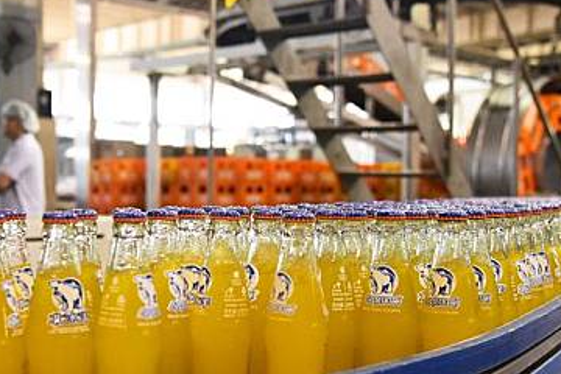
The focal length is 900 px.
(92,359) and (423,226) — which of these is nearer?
(92,359)

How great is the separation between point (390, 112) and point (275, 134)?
458 centimetres

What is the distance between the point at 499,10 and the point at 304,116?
3.87ft

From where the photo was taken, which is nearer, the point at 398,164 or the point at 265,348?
the point at 265,348

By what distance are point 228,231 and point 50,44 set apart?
17.2 m

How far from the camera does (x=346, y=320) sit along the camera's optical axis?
1.29 metres

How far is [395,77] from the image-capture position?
4.59 meters

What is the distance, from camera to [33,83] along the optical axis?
18.2ft

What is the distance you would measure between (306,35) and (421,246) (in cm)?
334

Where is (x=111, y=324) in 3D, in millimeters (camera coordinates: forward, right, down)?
(1043, -200, 163)

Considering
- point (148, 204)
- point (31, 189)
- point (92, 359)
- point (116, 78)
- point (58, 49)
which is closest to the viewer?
point (92, 359)

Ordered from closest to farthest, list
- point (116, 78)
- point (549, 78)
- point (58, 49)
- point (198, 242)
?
point (198, 242)
point (549, 78)
point (58, 49)
point (116, 78)

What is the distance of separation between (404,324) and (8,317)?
581 millimetres

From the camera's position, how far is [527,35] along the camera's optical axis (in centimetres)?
1206

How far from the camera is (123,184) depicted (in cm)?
684

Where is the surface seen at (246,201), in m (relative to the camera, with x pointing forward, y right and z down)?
(6.38, -0.24, 0.11)

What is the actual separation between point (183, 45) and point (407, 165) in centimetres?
589

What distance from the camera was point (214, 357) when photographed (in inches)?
45.0

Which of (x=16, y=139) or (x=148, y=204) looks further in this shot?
(x=148, y=204)

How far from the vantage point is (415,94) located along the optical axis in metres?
4.67

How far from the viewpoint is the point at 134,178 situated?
680 cm

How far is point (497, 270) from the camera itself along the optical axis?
1509mm

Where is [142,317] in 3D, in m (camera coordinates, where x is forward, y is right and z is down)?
(1.05, -0.16, 0.15)
